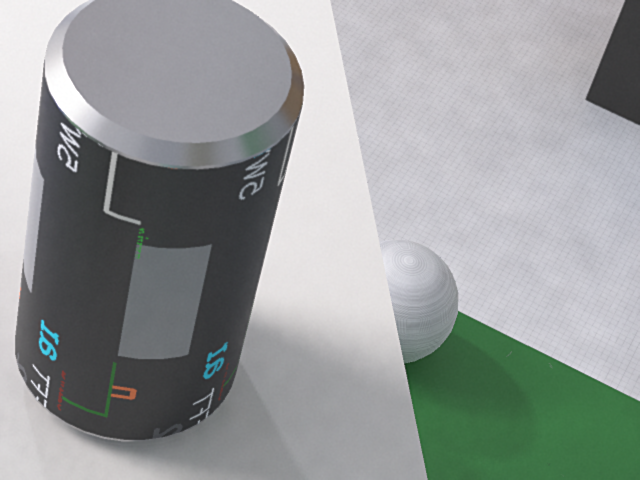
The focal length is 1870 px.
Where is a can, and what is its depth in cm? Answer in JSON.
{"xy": [151, 210], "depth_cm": 46.2}
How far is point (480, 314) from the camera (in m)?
2.16
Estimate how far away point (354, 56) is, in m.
2.42
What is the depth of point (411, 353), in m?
0.84
